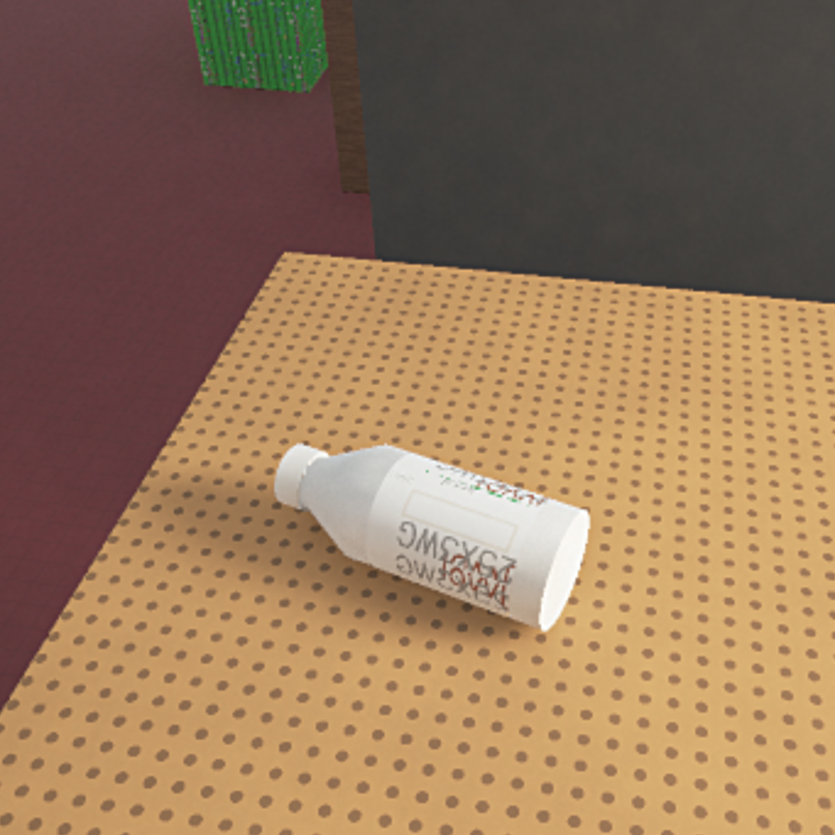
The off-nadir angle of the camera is 50°.
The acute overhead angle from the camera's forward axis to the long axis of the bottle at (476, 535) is 59°.
